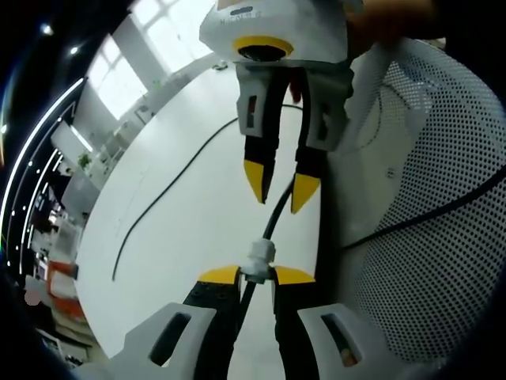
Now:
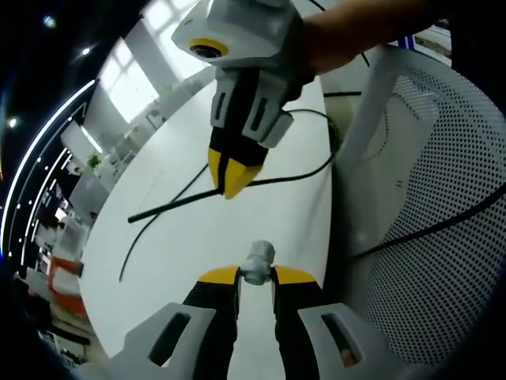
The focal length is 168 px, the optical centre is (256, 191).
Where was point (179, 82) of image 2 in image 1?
[167, 76]
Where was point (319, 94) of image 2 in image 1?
hidden
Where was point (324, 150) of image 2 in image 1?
hidden
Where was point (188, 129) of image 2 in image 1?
[176, 123]
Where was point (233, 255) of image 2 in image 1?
[223, 248]
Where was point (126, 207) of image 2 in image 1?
[116, 205]
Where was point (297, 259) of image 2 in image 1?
[287, 250]
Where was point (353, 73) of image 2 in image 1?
hidden
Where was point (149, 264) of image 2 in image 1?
[140, 261]
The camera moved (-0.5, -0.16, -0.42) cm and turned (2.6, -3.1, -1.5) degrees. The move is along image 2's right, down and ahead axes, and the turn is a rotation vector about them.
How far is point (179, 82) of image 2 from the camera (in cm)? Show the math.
In image 1: (167, 76)
Lens distortion: too large to triangulate
Estimated depth ≈ 204.7 cm
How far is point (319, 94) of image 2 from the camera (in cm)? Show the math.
In image 1: hidden, so can't triangulate
Estimated depth ≈ 49.2 cm
